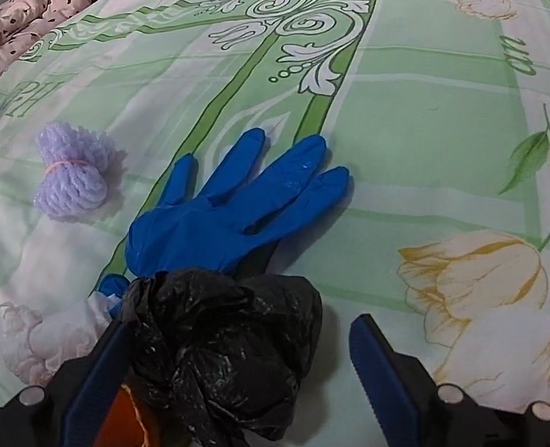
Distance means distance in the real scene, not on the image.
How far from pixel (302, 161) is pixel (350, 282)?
7.8 centimeters

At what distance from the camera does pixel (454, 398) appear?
7.2 centimeters

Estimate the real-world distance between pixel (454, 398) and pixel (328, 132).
17.3 centimeters

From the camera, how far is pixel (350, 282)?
15.2 centimeters

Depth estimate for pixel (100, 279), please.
19.3 centimeters

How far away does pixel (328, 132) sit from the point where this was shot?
21.4 centimeters

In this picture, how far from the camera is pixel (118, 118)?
29.5 centimeters

